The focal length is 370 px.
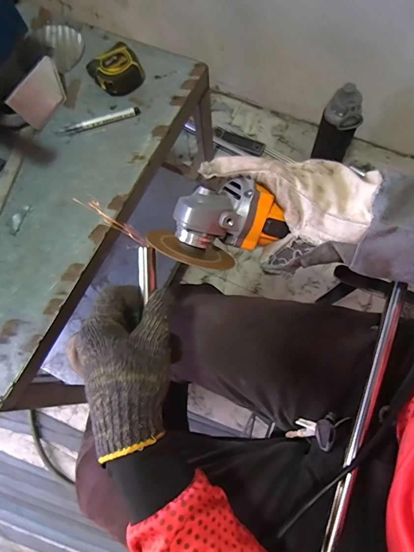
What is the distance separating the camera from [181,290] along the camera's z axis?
0.517 m

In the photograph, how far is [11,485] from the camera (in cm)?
93.5

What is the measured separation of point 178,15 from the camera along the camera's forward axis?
3.481 ft

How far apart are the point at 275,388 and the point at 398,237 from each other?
211 mm

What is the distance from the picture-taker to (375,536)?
0.360 m

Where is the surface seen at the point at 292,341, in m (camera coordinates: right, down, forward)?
(0.098, 0.075, 0.419)

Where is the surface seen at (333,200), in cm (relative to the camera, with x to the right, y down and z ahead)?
(12.2, -7.3, 35.3)

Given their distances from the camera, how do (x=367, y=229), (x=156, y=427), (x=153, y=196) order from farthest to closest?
(x=153, y=196), (x=367, y=229), (x=156, y=427)

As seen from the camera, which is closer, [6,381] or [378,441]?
[378,441]

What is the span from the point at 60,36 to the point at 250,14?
54.7cm

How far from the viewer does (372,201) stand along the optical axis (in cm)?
33.5

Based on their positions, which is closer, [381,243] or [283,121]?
[381,243]

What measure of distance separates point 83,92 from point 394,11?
2.338 feet

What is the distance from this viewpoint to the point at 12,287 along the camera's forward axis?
0.520 meters

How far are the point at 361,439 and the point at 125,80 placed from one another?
59.7 centimetres

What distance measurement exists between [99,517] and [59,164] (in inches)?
18.96

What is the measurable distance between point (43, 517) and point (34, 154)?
34.42 inches

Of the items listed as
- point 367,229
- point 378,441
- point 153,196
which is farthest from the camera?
point 153,196

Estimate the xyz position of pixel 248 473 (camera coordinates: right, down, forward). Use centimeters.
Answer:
(4.6, 21.9, 40.5)

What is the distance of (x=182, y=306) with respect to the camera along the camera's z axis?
452 mm

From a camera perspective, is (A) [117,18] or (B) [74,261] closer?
(B) [74,261]

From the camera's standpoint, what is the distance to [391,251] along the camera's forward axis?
343 millimetres

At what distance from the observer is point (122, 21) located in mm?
1142
